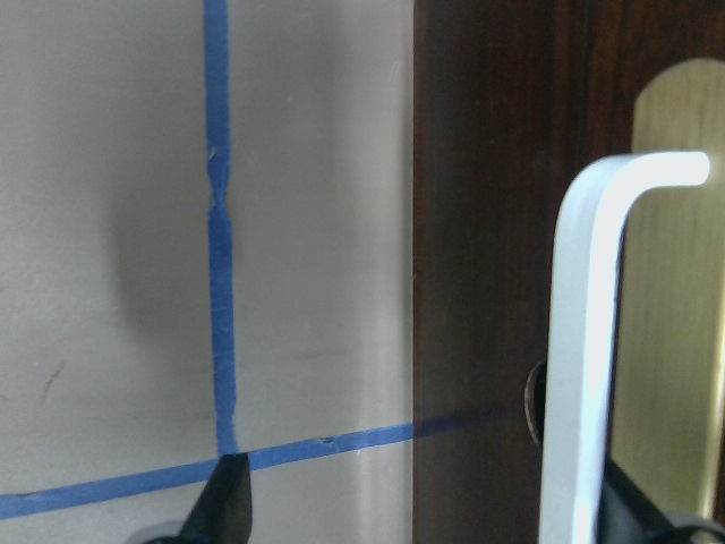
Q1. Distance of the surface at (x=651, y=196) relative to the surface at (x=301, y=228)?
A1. approximately 157 mm

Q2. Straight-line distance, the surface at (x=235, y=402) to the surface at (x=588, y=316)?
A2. approximately 183 mm

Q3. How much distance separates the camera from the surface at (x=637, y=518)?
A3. approximately 110 mm

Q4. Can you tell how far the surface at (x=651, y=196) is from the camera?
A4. approximately 135 mm

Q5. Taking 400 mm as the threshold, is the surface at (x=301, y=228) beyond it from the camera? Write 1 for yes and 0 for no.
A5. 0

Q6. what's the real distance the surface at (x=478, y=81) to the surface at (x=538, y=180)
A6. approximately 54 mm

